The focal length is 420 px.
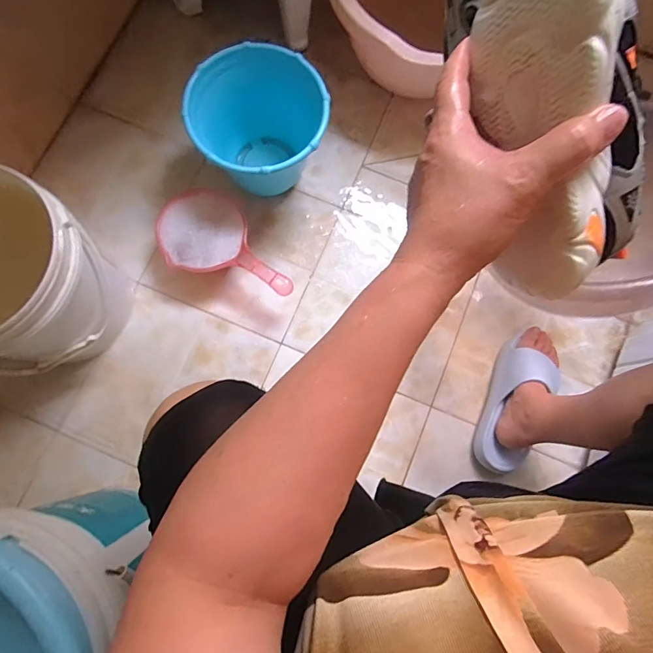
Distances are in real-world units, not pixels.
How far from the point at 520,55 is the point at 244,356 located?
63.8 centimetres

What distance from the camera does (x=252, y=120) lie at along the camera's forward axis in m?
0.77

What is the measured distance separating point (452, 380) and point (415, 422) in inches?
4.03

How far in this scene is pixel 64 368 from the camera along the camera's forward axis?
76.8 cm

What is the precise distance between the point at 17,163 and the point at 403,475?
37.00 inches

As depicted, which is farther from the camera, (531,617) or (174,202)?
(174,202)

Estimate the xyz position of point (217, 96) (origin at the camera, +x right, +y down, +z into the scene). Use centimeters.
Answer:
(-18.6, -39.0, 71.0)

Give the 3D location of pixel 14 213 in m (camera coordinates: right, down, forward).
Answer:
(-0.452, -0.163, 0.604)

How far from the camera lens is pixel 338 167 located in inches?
33.84

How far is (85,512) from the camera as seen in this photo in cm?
52.5

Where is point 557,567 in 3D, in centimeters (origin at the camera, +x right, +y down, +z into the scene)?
(12.5, 13.0, 22.6)

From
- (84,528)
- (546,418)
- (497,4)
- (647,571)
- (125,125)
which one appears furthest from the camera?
(125,125)

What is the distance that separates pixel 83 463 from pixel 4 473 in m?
0.15

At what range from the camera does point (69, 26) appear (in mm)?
817

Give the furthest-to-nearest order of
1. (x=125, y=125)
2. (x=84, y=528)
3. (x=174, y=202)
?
(x=125, y=125)
(x=174, y=202)
(x=84, y=528)

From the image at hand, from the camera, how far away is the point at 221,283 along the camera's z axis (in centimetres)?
79.7

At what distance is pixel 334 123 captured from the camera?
0.89 m

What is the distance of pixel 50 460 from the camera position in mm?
742

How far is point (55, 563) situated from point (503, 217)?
1.589 ft

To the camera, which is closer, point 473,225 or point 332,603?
point 473,225

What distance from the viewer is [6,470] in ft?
2.44

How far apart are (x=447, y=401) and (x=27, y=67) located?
98.3cm

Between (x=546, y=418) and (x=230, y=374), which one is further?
(x=230, y=374)
